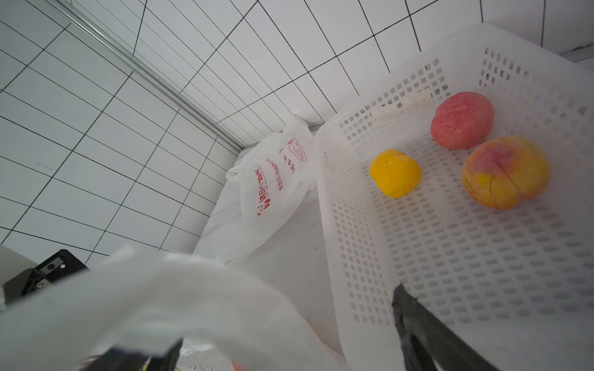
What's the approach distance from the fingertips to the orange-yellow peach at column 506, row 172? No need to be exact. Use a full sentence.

The forward distance from the fingertips along the tool axis to the orange-yellow peach at column 506, row 172 is 133 mm.

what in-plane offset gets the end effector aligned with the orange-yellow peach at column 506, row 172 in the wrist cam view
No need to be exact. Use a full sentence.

The gripper is lined up with the orange-yellow peach at column 506, row 172 once it moves 220 mm to the right and 5 mm up.

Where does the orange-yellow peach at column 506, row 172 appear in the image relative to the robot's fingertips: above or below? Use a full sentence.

The orange-yellow peach at column 506, row 172 appears above the robot's fingertips in the image.

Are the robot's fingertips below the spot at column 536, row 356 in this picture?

No.

